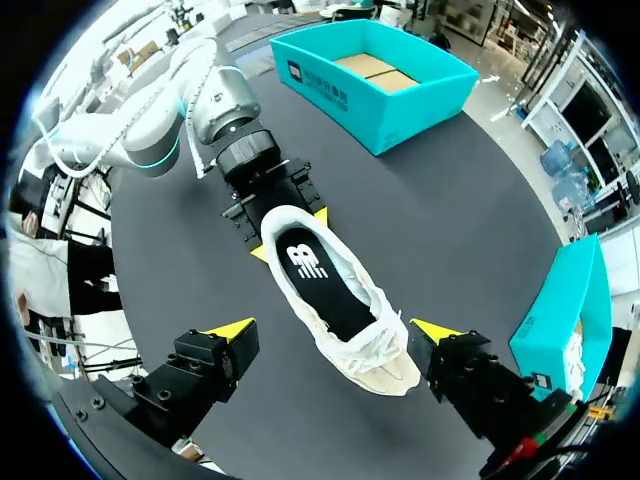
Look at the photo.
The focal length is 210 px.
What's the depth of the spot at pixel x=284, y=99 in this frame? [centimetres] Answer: about 39.9 cm
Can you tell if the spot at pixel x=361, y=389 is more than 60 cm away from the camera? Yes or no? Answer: no
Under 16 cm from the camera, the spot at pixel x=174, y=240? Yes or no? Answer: no
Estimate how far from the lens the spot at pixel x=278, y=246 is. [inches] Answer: about 10.7 in
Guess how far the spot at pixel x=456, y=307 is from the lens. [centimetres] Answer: about 28.5 cm
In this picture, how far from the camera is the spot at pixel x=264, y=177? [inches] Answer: about 9.4 in
